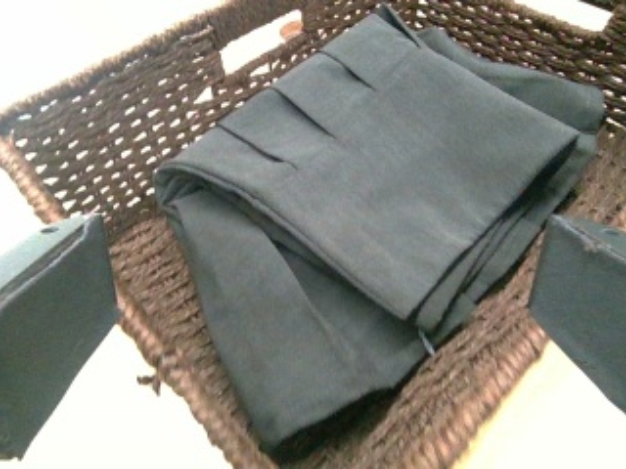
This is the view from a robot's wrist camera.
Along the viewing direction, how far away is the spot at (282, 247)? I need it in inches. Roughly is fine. approximately 10 inches
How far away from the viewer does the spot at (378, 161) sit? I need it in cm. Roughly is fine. approximately 29 centimetres
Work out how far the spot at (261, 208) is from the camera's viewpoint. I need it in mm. approximately 248 millimetres
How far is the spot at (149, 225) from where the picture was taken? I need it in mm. approximately 312 millimetres
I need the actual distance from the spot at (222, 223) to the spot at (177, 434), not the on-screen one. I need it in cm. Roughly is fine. approximately 13 centimetres
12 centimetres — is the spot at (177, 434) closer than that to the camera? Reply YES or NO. NO
